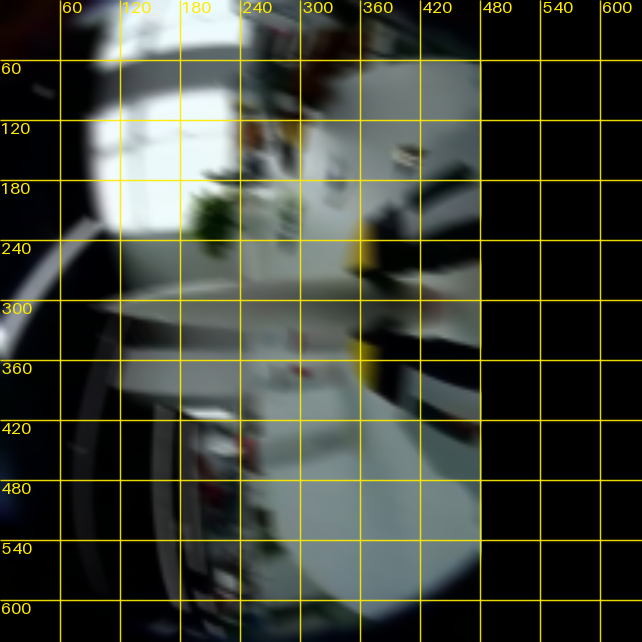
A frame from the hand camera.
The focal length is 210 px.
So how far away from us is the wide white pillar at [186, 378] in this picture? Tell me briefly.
Somewhere near 2.68 meters.
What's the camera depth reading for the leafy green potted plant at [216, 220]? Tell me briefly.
Approximately 0.95 meters.
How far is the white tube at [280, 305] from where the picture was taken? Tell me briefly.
Maybe 0.08 meters.
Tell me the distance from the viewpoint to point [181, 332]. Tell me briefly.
Close to 3.64 meters.
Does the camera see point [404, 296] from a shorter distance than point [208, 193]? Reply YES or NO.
YES
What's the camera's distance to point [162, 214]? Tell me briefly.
2.21 meters.
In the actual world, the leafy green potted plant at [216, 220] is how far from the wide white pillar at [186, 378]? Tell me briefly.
2.32 meters or so.
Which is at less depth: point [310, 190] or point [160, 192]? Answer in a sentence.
Point [310, 190] is nearer the lens.
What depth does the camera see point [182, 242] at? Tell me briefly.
2.47 meters, roughly.
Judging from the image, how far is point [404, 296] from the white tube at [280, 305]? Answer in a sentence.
They're about 0.06 meters apart.
